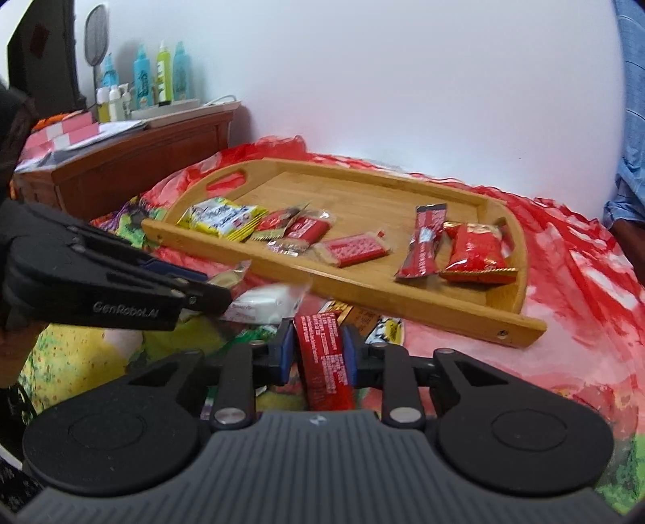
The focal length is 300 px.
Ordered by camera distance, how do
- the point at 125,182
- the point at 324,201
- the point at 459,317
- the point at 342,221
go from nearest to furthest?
the point at 459,317 → the point at 342,221 → the point at 324,201 → the point at 125,182

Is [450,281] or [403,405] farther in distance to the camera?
[450,281]

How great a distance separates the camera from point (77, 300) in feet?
0.267

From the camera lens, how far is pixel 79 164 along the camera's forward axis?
0.347 m

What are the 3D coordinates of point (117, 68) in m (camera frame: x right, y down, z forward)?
(-0.792, -0.739, 0.803)

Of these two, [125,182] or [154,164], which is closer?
[125,182]

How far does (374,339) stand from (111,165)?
503 millimetres

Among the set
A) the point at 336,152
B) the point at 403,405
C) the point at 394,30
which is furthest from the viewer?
the point at 336,152

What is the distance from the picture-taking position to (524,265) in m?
0.202

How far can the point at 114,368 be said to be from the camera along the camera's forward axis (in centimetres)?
17.0

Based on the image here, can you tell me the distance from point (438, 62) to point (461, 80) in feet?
0.198

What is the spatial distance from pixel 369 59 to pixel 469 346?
614 mm

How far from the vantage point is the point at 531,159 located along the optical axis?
50.6cm

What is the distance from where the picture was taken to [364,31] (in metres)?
0.517

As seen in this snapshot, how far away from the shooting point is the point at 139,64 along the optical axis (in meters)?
0.532

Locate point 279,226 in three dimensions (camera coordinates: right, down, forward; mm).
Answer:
(-37, -28, 280)

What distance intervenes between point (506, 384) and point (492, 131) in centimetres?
63.2

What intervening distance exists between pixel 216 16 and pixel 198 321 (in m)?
0.839

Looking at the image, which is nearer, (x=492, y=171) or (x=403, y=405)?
(x=403, y=405)

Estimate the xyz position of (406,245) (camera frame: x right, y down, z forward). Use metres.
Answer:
(0.084, -0.011, 0.281)

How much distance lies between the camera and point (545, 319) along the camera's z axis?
19.9 cm

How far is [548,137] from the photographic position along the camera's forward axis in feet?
1.523

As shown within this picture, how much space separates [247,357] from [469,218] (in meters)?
0.336
